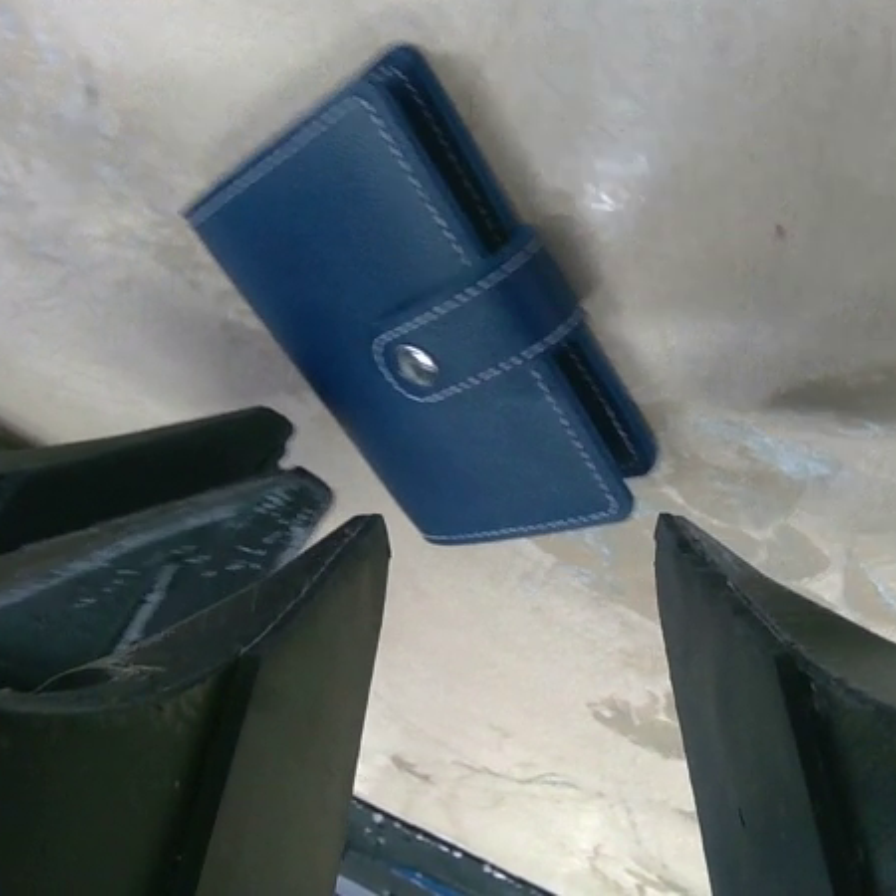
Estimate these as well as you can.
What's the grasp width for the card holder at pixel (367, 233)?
10.1 centimeters or so.
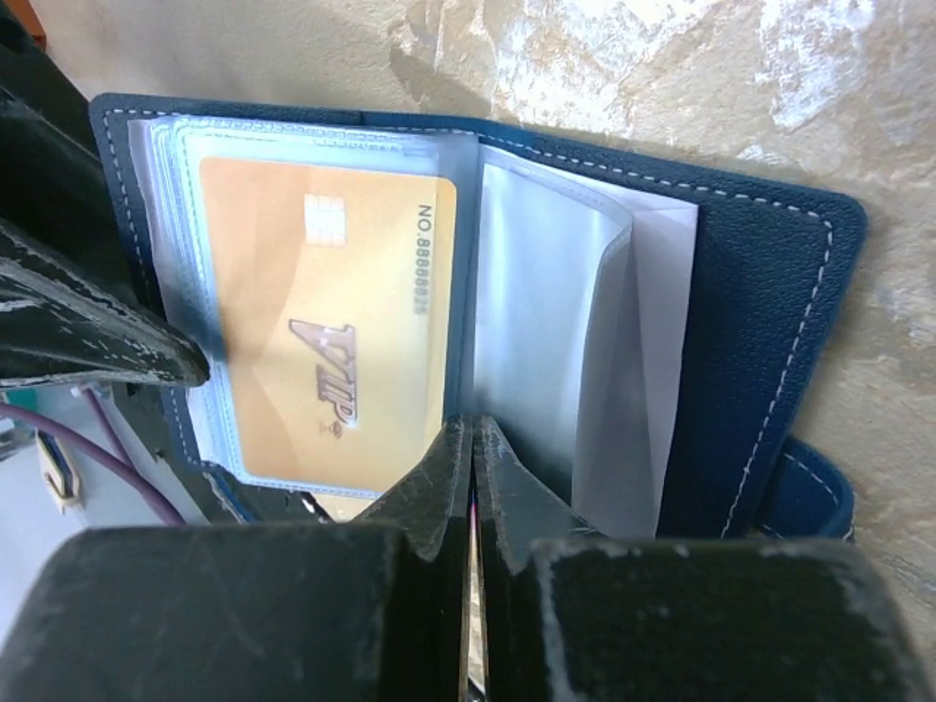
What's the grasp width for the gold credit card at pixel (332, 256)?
5.5 centimeters or so.
